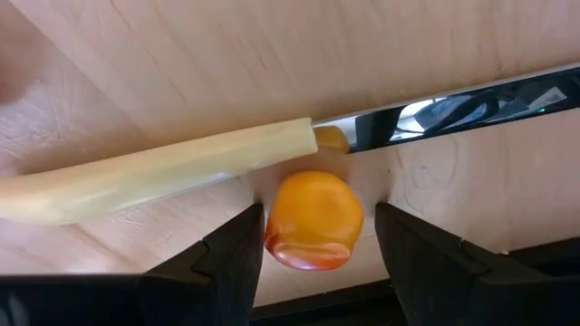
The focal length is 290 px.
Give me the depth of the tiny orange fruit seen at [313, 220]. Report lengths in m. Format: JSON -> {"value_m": 0.087}
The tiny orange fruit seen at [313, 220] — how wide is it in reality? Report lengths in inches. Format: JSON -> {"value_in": 1.1}
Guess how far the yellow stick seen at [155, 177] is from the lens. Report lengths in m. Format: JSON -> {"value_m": 0.079}
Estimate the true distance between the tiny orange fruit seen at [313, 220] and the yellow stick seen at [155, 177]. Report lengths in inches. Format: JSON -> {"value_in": 1.8}
